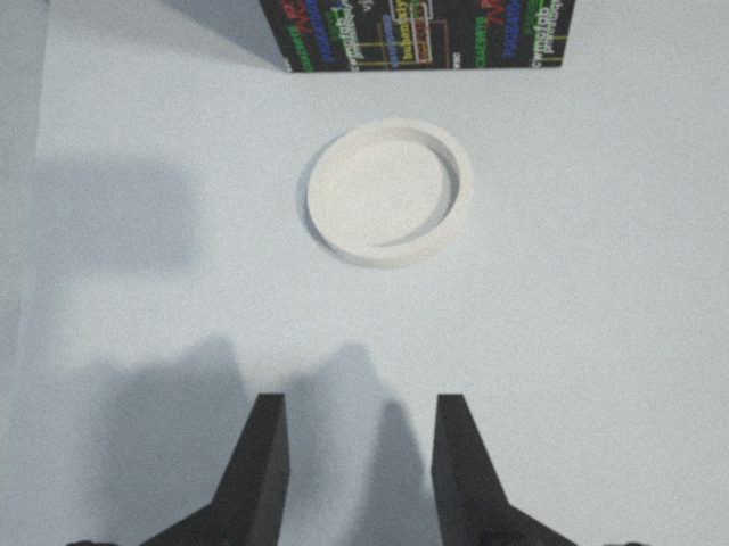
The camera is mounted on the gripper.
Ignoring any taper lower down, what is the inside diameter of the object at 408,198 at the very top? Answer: 4.4 cm
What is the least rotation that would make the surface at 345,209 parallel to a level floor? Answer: 0 degrees
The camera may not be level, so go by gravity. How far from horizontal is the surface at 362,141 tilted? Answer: 86 degrees
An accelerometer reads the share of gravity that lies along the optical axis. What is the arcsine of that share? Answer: 63 degrees
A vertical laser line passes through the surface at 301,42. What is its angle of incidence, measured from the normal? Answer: 90 degrees
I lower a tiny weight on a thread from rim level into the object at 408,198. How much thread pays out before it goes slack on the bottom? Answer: 0.7 cm
